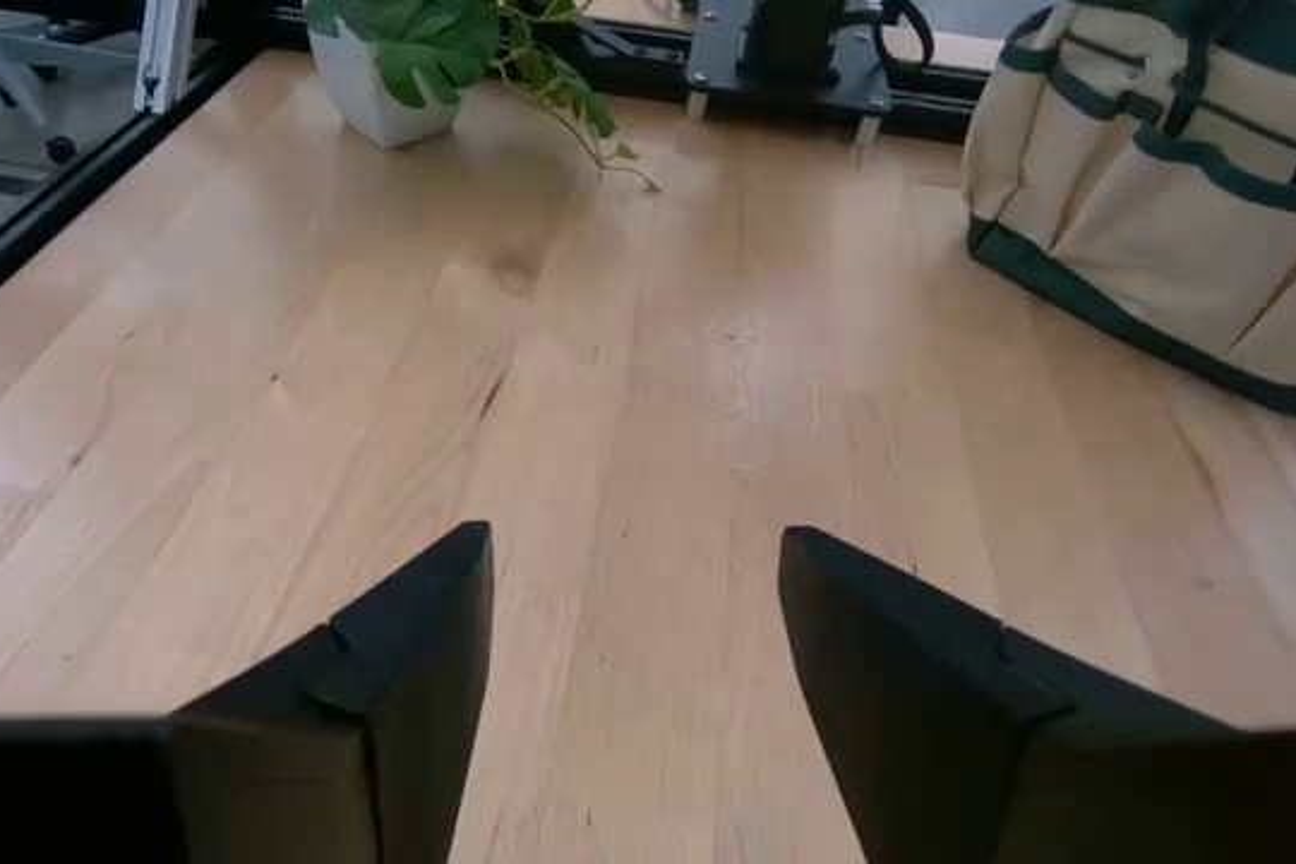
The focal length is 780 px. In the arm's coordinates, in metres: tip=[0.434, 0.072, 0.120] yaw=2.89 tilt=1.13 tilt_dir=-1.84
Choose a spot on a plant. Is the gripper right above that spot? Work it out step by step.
Plant: at (440, 49)
Spot straight below the gripper: (591, 847)
Offset right in the picture: about -0.070 m
Offset up in the picture: about 0.300 m
Picture right, in the arm's axes = (cos(yaw), sin(yaw)) = (cos(2.89), sin(2.89)) = (-0.969, 0.249)
Picture up, in the arm's axes = (-sin(yaw), cos(yaw)) = (-0.249, -0.969)
Move = offset right * picture right + offset up * picture up = -0.070 * (-0.969, 0.249) + 0.300 * (-0.249, -0.969) = (-0.007, -0.308) m
New position = tip + move = (0.434, 0.072) + (-0.007, -0.308) = (0.427, -0.236) m
Distance to move = sqrt((-0.007)^2 + (-0.308)^2) = 0.308 m
Lined up (within 0.02 m)? 0.308 >= 0.02, so no
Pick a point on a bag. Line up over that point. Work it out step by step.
Bag: at (1155, 145)
Spot straight below the gripper: (591, 847)
Offset right in the picture: about 0.224 m
Offset up in the picture: about 0.235 m
Picture right, in the arm's axes = (cos(yaw), sin(yaw)) = (cos(2.89), sin(2.89)) = (-0.969, 0.249)
Picture up, in the arm's axes = (-sin(yaw), cos(yaw)) = (-0.249, -0.969)
Move = offset right * picture right + offset up * picture up = 0.224 * (-0.969, 0.249) + 0.235 * (-0.249, -0.969) = (-0.276, -0.172) m
New position = tip + move = (0.434, 0.072) + (-0.276, -0.172) = (0.158, -0.100) m
Distance to move = sqrt((-0.276)^2 + (-0.172)^2) = 0.325 m
Lined up already (within 0.02 m)? 0.325 >= 0.02, so no
